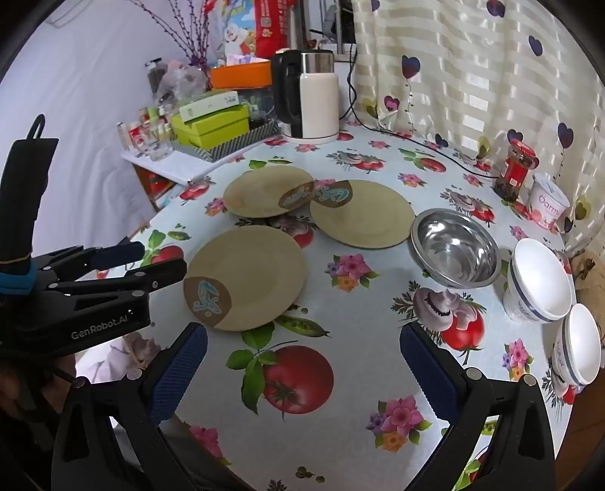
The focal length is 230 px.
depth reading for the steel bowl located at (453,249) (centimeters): 26.9
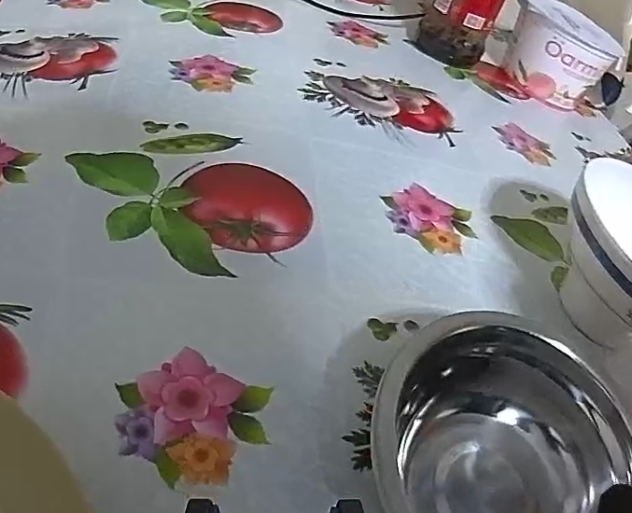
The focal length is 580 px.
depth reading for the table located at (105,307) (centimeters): 22.4
